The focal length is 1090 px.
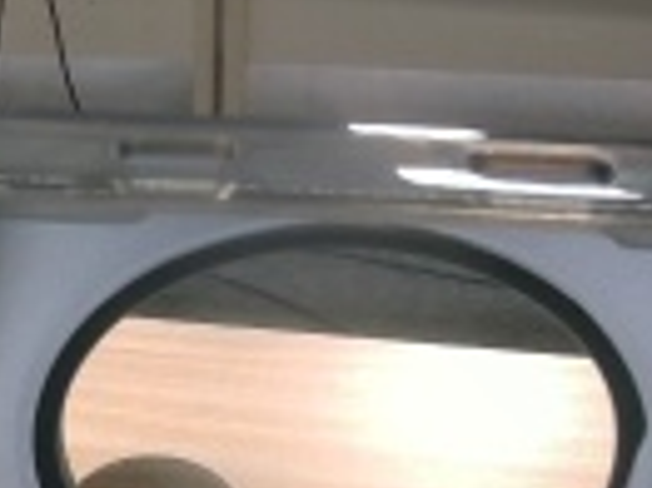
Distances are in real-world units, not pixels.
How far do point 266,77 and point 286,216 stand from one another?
1.549m

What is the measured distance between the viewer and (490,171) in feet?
0.217

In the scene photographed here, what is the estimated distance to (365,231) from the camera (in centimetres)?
6.4

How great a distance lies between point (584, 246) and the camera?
2.59 inches

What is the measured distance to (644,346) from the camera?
2.75 inches

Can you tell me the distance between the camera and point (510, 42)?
1.406 m

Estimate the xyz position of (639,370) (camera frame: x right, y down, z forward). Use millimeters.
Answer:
(20, 8, 71)

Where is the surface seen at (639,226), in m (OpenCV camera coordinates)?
(0.018, -0.001, 0.065)

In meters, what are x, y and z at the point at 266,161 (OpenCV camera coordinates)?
(-0.004, -0.005, 0.064)

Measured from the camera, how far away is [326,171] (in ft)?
0.212

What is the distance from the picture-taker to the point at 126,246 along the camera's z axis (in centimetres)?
6.4

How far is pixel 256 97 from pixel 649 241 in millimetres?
1567

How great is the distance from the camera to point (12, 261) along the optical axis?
0.209 feet

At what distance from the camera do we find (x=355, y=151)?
2.61 inches
